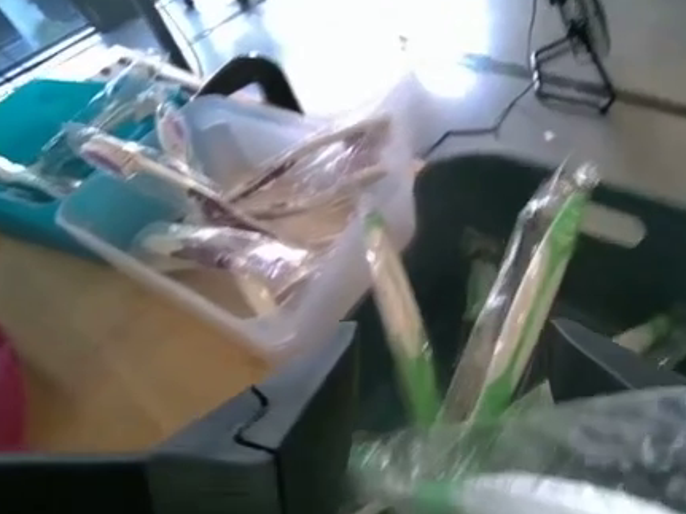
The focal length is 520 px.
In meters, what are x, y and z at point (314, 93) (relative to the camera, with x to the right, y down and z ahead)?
(-0.114, -0.684, 2.175)

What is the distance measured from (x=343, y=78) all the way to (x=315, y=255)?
209.1 centimetres

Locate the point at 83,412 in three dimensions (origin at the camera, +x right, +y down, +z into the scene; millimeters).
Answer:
(-141, 85, 304)

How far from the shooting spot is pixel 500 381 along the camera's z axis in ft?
0.575

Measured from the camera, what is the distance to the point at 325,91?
2.149 metres

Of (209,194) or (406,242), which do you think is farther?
(209,194)

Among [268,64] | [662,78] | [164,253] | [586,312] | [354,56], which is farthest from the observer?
[354,56]

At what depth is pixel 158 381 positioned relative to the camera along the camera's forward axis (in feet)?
0.992

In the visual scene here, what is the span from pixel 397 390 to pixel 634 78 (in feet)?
6.113

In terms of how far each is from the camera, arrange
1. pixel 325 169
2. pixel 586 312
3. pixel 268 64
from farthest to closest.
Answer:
pixel 268 64 → pixel 325 169 → pixel 586 312

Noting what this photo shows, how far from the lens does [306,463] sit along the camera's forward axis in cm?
6.8

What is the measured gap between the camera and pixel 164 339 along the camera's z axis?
0.321 meters

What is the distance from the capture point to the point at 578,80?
1703mm

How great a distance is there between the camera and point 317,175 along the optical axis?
0.283 meters

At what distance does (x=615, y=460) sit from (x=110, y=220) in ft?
1.024

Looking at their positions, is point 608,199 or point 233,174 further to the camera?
point 233,174

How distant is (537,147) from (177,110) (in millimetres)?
1443

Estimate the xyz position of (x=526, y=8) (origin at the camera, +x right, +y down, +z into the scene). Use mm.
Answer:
(792, -1080, 2132)

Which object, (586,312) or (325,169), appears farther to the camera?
(325,169)

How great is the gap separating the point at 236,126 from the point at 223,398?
17.3cm

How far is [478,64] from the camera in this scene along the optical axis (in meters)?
1.954

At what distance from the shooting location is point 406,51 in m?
2.169

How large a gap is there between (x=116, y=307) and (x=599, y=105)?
1.682 metres
